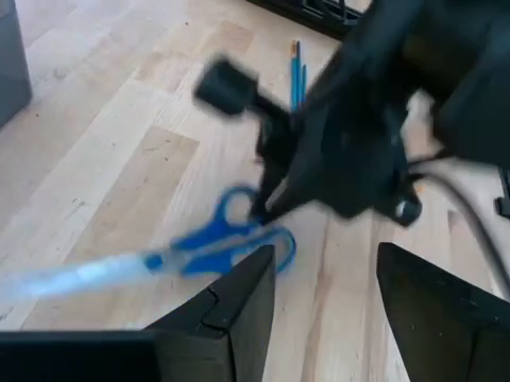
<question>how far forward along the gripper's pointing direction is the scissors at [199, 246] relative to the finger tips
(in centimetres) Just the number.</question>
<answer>14.6</answer>
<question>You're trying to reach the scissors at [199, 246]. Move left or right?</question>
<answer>left</answer>
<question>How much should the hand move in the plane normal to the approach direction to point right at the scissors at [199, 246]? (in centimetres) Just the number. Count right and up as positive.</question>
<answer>(-8.4, -7.8)</answer>
